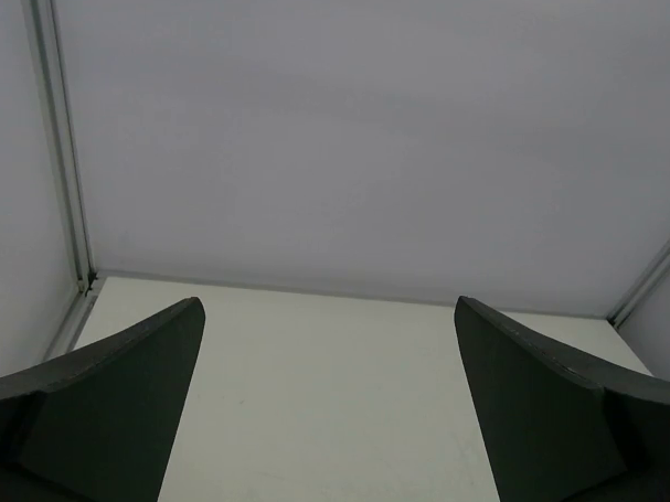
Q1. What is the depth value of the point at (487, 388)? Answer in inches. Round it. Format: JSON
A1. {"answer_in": 5}

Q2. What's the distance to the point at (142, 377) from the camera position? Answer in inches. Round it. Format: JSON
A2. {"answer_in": 4}

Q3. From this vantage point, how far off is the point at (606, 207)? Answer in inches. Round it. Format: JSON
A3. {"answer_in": 34}

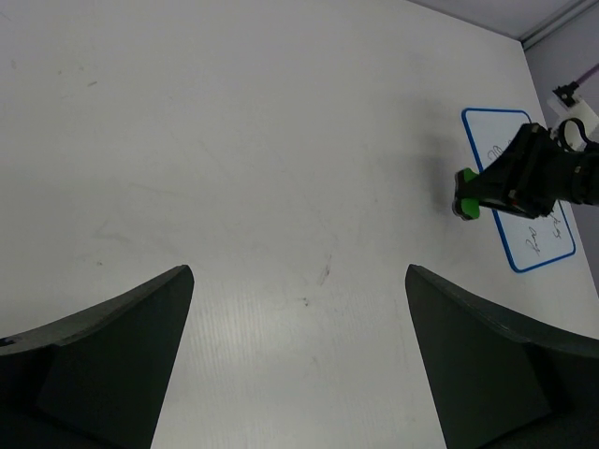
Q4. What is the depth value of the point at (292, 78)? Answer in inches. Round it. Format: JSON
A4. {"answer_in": 19}

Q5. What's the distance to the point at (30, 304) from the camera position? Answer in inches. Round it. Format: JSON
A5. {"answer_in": 12}

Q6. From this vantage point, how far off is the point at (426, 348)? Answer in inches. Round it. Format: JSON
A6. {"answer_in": 5}

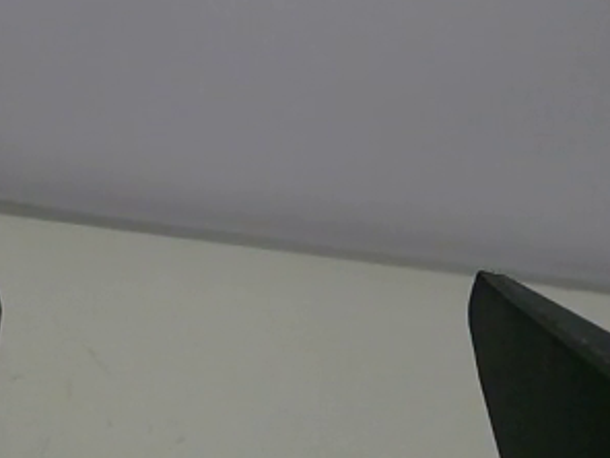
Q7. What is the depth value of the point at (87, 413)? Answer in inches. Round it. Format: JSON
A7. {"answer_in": 28}

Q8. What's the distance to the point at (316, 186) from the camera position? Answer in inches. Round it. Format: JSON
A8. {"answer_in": 35}

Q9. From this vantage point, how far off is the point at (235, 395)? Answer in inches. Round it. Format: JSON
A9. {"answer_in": 30}

